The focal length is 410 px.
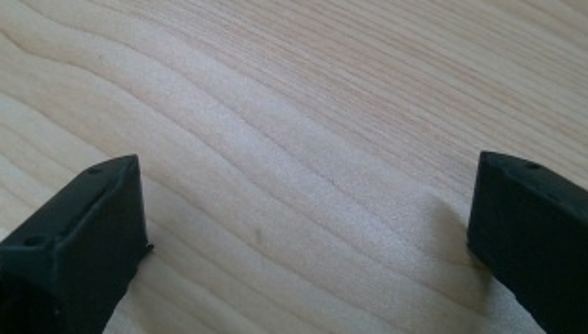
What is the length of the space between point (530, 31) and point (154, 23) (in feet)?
0.411

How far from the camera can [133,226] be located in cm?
8.0

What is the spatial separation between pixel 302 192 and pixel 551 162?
0.070 metres

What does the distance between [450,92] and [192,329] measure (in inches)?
3.83

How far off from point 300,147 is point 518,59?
0.254 ft

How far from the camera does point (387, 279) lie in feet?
0.331

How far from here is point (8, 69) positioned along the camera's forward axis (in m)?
0.122

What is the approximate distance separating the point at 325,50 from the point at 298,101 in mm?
22

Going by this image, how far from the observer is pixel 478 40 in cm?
13.6

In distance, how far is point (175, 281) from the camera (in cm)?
9.8

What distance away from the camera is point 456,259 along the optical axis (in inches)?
4.10

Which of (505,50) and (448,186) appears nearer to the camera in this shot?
(448,186)

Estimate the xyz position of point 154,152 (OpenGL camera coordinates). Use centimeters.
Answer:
(-3.9, 0.4, -11.2)

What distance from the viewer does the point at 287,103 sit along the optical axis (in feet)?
0.398

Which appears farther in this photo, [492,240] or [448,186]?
[448,186]

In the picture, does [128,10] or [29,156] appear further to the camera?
[128,10]

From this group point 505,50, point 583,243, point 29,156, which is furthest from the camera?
point 505,50

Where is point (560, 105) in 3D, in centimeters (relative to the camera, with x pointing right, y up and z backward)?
(7.9, 1.9, -12.6)

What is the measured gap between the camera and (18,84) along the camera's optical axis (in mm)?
120

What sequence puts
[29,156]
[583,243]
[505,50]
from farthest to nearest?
[505,50] → [29,156] → [583,243]

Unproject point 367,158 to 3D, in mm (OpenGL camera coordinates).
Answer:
(20, 2, -115)

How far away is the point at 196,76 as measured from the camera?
0.124 metres
